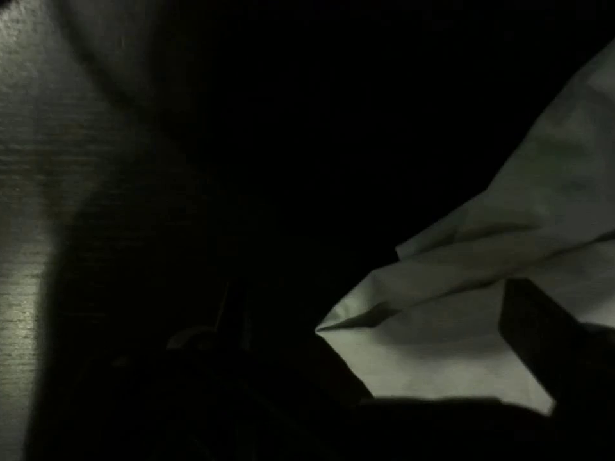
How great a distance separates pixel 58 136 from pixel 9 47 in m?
0.034

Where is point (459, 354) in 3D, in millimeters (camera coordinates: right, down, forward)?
(81, 66, 252)

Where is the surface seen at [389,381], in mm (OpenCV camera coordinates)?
(44, 82, 256)

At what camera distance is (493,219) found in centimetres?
21.8

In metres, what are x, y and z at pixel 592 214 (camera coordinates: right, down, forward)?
(0.129, -0.007, 0.218)

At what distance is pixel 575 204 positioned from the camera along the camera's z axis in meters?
0.216

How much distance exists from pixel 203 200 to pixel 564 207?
6.31 inches

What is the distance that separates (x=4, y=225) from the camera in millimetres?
191

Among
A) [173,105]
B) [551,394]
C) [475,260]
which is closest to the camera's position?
[551,394]

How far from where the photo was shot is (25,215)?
19.0cm

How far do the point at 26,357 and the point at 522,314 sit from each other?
0.222m

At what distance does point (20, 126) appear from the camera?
0.173 metres

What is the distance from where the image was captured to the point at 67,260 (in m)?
0.203

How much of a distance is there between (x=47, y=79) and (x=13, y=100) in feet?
0.049

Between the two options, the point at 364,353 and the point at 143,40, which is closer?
the point at 143,40

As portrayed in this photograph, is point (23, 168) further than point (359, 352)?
No

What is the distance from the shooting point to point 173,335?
23.2 cm

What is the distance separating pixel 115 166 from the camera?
18.6 cm

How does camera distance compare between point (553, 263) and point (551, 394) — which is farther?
point (553, 263)

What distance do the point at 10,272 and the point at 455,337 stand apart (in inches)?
8.38

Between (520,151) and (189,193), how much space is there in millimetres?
143

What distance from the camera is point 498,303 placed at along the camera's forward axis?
231 millimetres

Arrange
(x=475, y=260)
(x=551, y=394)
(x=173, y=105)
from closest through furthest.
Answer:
1. (x=551, y=394)
2. (x=173, y=105)
3. (x=475, y=260)
